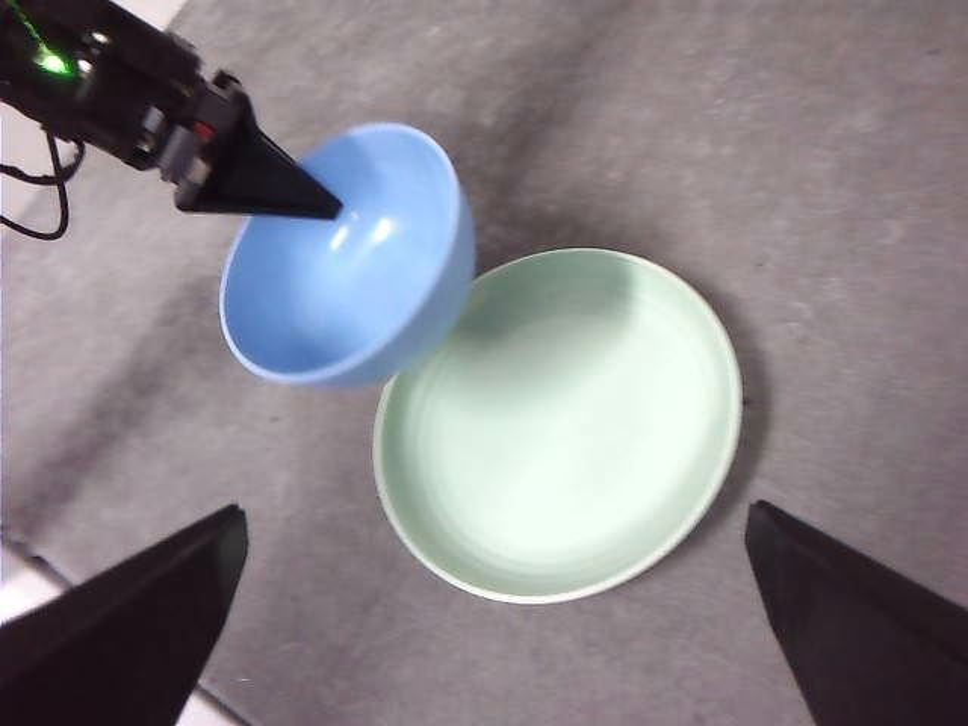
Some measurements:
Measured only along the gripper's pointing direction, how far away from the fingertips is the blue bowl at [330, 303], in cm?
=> 27.8 centimeters
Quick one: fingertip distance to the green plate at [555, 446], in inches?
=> 9.9 inches
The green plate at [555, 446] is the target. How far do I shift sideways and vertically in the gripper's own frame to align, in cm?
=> Right: 3.2 centimeters, down: 10.7 centimeters
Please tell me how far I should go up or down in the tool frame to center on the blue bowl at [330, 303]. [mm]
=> Down: 40 millimeters
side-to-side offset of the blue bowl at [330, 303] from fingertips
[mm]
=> Left: 97 millimeters
